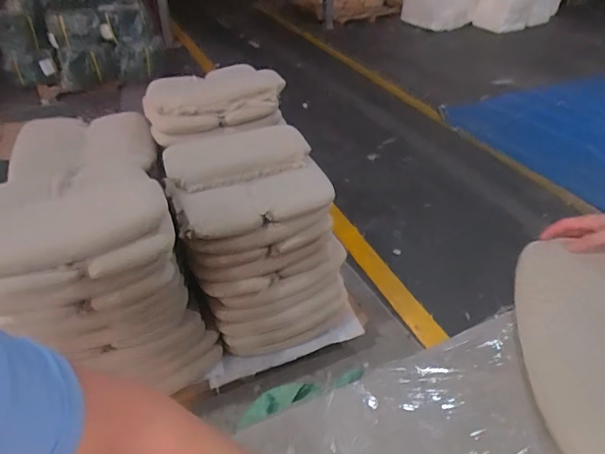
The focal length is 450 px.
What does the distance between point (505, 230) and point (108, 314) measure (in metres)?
1.79

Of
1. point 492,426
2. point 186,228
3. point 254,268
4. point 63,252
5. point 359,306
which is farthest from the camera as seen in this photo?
point 359,306

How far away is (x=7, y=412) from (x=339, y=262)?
4.277ft

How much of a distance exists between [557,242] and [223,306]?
95.8 cm

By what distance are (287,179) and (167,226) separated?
1.603 feet

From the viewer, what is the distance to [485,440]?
612 mm

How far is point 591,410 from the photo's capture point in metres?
0.60

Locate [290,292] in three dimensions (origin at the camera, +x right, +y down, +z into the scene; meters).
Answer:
(-0.038, 0.211, 1.470)

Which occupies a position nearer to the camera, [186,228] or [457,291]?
[186,228]

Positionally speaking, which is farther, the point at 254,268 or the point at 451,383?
the point at 254,268

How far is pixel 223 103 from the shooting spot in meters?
1.55

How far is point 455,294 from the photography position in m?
2.04

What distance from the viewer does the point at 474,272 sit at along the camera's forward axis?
2080 millimetres

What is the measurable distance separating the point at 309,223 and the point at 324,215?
50mm

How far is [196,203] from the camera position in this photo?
1.36m

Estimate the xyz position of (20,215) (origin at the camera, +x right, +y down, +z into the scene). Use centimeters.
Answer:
(-63.3, -2.6, 104.8)

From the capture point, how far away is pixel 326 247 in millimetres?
1451

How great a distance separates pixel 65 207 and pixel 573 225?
109.3 centimetres

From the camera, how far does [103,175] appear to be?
1327mm

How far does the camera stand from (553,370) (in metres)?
0.67

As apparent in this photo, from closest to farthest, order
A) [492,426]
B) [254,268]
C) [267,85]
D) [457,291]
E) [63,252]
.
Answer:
[492,426] → [63,252] → [254,268] → [267,85] → [457,291]

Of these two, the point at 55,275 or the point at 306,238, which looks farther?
the point at 306,238

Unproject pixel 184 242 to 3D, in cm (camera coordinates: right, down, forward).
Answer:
(-31.9, 4.3, 124.3)
